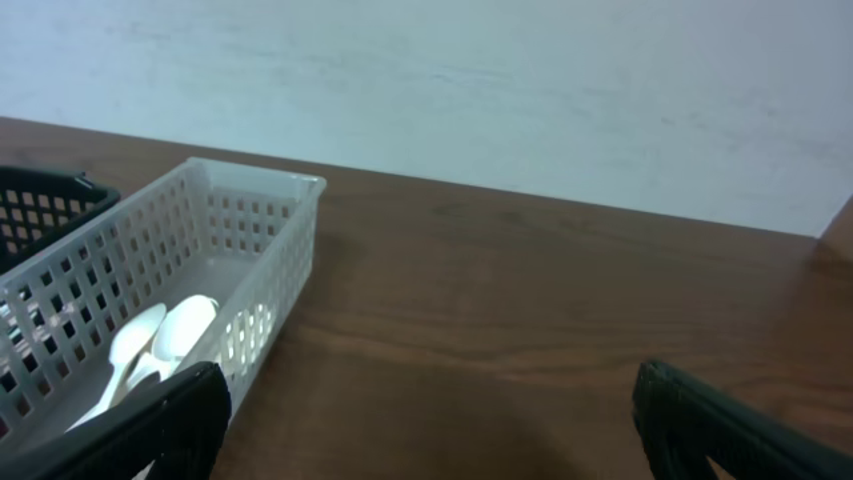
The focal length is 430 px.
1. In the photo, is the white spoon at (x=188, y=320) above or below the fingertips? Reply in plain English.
The white spoon at (x=188, y=320) appears above the fingertips in the photo.
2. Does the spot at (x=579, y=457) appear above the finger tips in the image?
No.
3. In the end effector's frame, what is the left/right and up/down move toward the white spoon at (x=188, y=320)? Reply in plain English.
You'd move 6.4 inches left and 4.1 inches down.
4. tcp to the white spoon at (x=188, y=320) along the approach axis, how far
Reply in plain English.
It's 6.9 inches.
